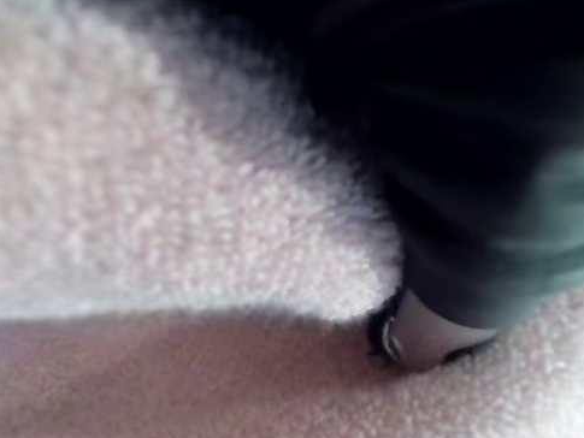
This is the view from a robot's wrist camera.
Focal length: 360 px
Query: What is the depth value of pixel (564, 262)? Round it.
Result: 7 cm
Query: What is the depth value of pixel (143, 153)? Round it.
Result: 8 cm
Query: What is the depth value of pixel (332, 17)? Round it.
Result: 7 cm
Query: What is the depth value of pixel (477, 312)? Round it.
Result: 7 cm
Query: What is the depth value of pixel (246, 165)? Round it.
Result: 7 cm
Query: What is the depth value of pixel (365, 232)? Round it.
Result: 8 cm
